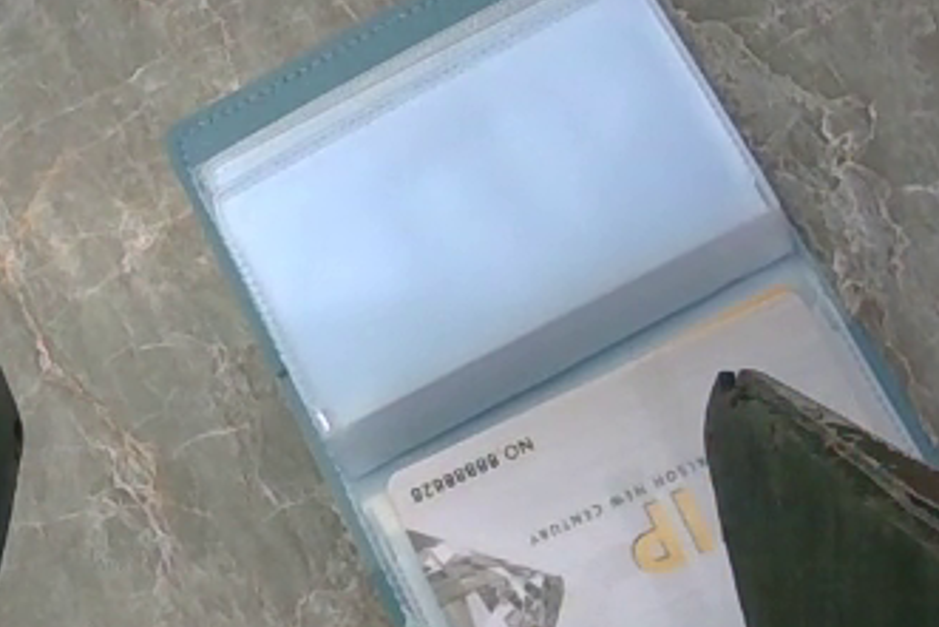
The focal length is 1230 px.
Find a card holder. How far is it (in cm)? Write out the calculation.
Location: (480, 197)
Edge pixels: (337, 490), (804, 257)
Apparent span = √((804 - 337)² + (490 - 257)²) = 522 px
Physical span ≈ 10.0 cm
Depth = focal length × physical span / apparent span = 1230 × 10.0 / 522 = 23.6 cm
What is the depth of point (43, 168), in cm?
26.7
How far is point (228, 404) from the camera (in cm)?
25.1
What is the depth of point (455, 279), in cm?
23.3
